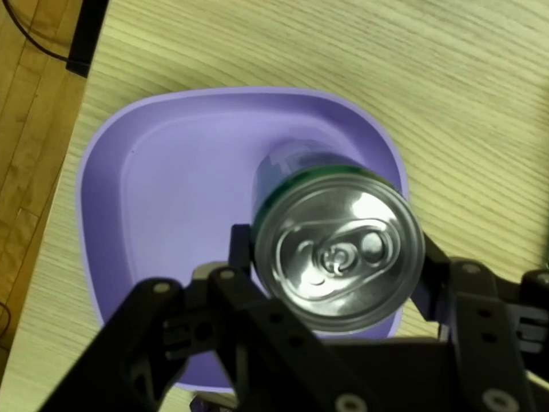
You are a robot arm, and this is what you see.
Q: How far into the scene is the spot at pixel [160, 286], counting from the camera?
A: 114 millimeters
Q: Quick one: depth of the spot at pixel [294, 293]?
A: 136 millimeters
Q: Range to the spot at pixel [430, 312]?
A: 139 millimeters
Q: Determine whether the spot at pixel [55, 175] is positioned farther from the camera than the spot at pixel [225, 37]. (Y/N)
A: Y
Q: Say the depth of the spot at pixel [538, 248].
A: 265 millimeters
